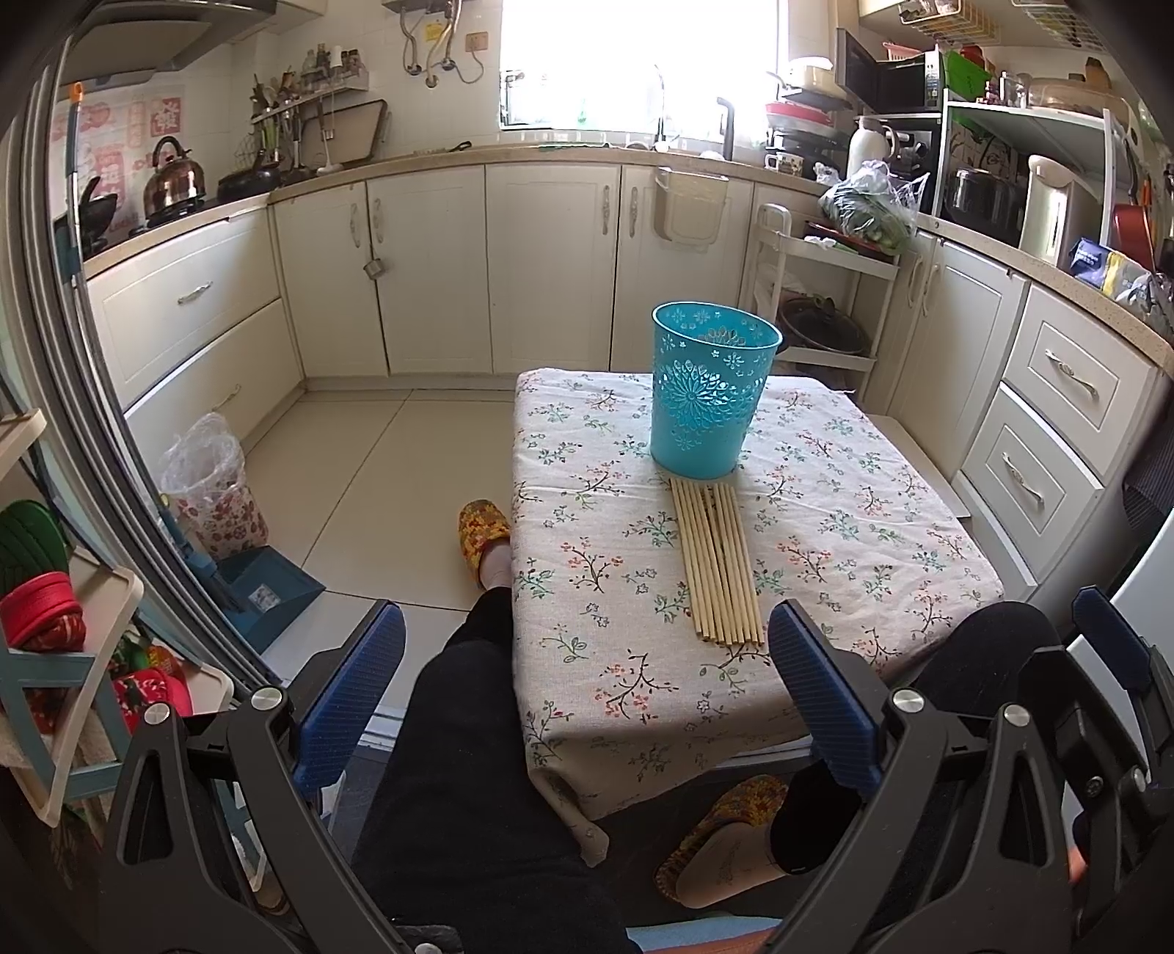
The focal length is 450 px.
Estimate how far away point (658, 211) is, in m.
1.02
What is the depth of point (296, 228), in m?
1.05
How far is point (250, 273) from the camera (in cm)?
100.4
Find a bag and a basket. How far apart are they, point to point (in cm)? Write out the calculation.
Bag: at (213, 505), depth ≈ 71.4 cm
Basket: at (715, 352), depth ≈ 36.9 cm
Gap across the image ≈ 90.7 cm
Depth gap = 71.4 − 36.9 = 34.5 cm
Distance = √(gap across the image² + depth gap²) = √(90.7² + 34.5²) = 97.0 cm
